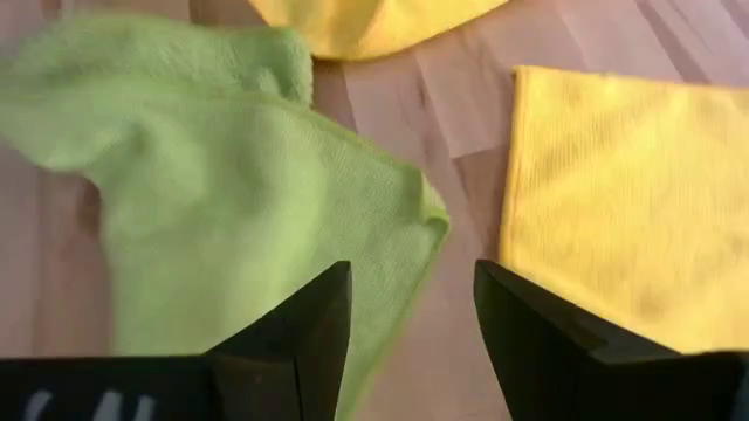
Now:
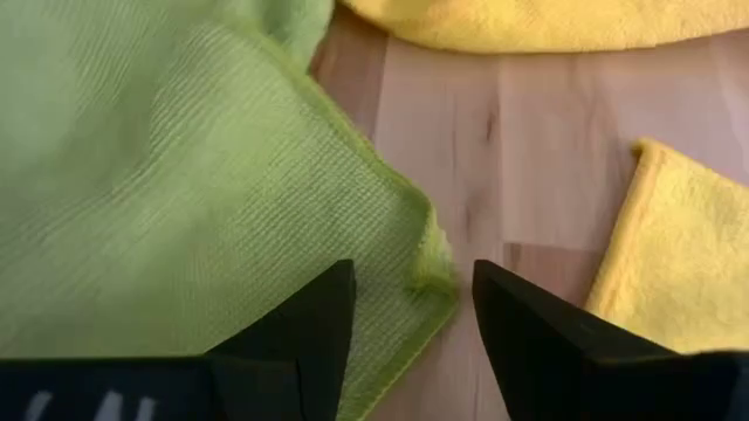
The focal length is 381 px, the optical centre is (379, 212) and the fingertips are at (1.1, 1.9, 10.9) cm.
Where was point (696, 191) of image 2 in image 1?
[554, 87]
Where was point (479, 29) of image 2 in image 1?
[394, 38]
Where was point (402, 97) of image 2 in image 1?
[363, 99]
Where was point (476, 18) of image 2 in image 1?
[390, 31]
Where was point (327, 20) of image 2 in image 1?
[310, 71]
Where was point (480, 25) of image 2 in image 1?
[393, 35]
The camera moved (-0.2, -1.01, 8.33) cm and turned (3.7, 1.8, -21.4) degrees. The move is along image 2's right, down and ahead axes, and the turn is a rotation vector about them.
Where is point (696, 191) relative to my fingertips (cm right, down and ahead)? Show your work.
In image 1: (554, 87)
Lens distortion: small
Corrected for the turn = (554, 87) rotated by (-3.7, -1.8, 21.4) degrees = (566, 182)
Parallax in x = 566 - 696 = -130 px
Pixels from centre = 566 - 379 = 187 px
Depth = (focal length * move right - pixels from centre * move ahead) / parallax = (381 * (-0.2) - 187 * 8.33) / (-130) = (-76.2 - 1557.71) / (-130) = -1633.91 / (-130) = 12.6 cm
Right of the camera = (x - centre x) * depth / focal length = (696 - 379) * 12.6 / 381 = 10.5 cm
Down from the camera = (y - centre y) * depth / focal length = (191 - 212) * 12.6 / 381 = -0.7 cm
From the fingertips = (right, down, depth) - fingertips = (10.5, -0.7, 12.6) - (1.1, 1.9, 10.9) = (9.4, -2.6, 1.7) cm
Between the fingers? no
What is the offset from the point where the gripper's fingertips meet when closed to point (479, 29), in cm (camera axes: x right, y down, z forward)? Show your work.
In image 1: (394, 38)
Lens distortion: small
Corrected for the turn = (394, 38) rotated by (-3.7, -1.8, 21.4) degrees = (438, 82)
Parallax in y = 82 - 29 = 53 px
Pixels from centre = 82 - 212 = -130 px
Depth = (focal length * move down - pixels from centre * move ahead) / parallax = (381 * (-1.01) - (-130) * 8.33) / 53 = (-384.81 - (-1082.9)) / 53 = 698.09 / 53 = 13.2 cm
Right of the camera = (x - centre x) * depth / focal length = (479 - 379) * 13.2 / 381 = 3.5 cm
Down from the camera = (y - centre y) * depth / focal length = (29 - 212) * 13.2 / 381 = -6.3 cm
From the fingertips = (right, down, depth) - fingertips = (3.5, -6.3, 13.2) - (1.1, 1.9, 10.9) = (2.4, -8.2, 2.3) cm
Between the fingers? no
